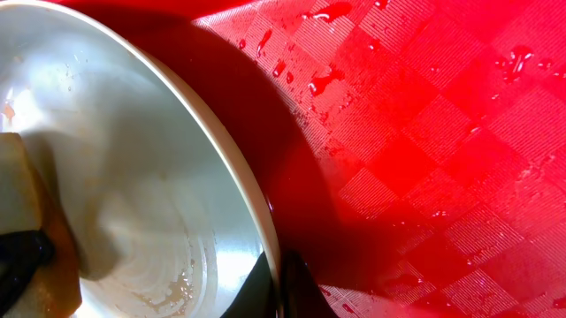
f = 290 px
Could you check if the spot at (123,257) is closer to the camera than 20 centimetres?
yes

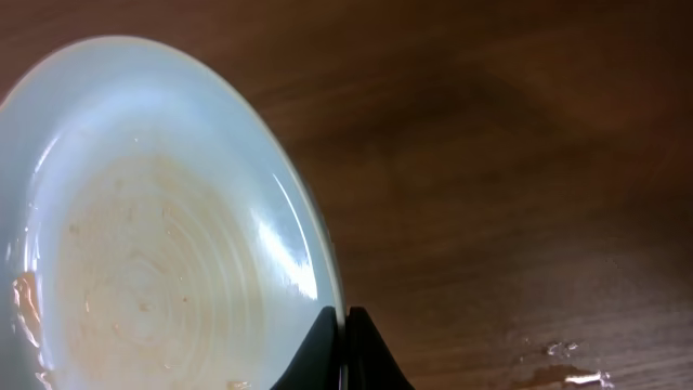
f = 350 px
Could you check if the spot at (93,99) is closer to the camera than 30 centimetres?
yes

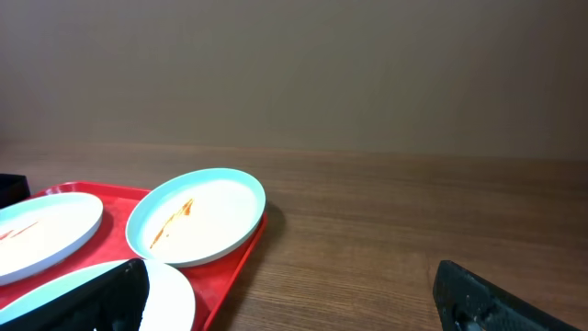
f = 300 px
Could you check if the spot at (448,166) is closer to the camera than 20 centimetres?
no

